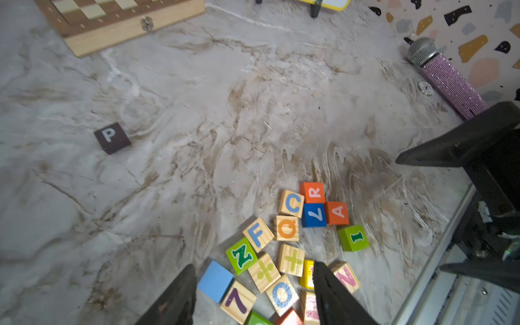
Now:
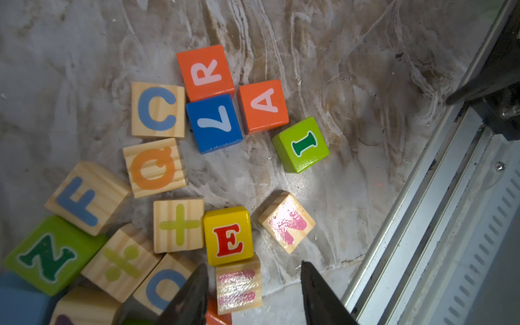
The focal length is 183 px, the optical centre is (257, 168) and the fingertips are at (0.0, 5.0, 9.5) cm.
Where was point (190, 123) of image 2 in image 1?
[304, 212]
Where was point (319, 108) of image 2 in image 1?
[362, 220]
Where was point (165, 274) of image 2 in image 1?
[282, 284]
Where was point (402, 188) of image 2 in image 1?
[413, 284]
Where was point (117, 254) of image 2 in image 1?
[264, 265]
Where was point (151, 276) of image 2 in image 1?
[276, 283]
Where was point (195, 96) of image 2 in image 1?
[308, 201]
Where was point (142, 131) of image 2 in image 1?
[285, 210]
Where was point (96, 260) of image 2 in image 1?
[255, 265]
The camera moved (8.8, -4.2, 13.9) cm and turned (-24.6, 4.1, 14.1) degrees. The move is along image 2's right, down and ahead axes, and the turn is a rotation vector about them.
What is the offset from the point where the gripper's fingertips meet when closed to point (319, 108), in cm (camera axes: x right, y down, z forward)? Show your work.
Match in image 1: (362, 220)
Lens distortion: small
With the camera's turn undone = (362, 220) rotated by (24.6, -4.1, -14.1) degrees = (345, 116)
Shift in x = 345 - 319 = 26 px
Pixels from centre = 345 - 257 = 88 px
Depth = (focal length * move right - pixels from centre * move ahead) / shift = (183 * 8.8 - 88 * 13.9) / 26 = (1610.4 - 1223.2) / 26 = 387.2 / 26 = 14.9 cm
Right of the camera ≈ 5.1 cm
Down from the camera ≈ -4.6 cm
Offset = (right, down, depth) - fingertips = (5.1, -4.6, 14.9) - (0.0, 5.0, 9.5) = (5.1, -9.6, 5.4) cm
Would closing now pinch that exact spot? no
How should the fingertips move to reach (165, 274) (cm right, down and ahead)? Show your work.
Match in image 1: (282, 284)
Lens distortion: small
With the camera's turn undone = (282, 284) rotated by (24.6, -4.1, -14.1) degrees = (281, 187)
Shift in x = 281 - 165 = 116 px
Pixels from centre = 281 - 257 = 24 px
Depth = (focal length * move right - pixels from centre * move ahead) / shift = (183 * 8.8 - 24 * 13.9) / 116 = (1610.4 - 333.6) / 116 = 1276.8 / 116 = 11.0 cm
Right of the camera ≈ -5.5 cm
Down from the camera ≈ 5.9 cm
Offset = (right, down, depth) - fingertips = (-5.5, 5.9, 11.0) - (0.0, 5.0, 9.5) = (-5.5, 0.9, 1.5) cm
Would closing now pinch that exact spot? no
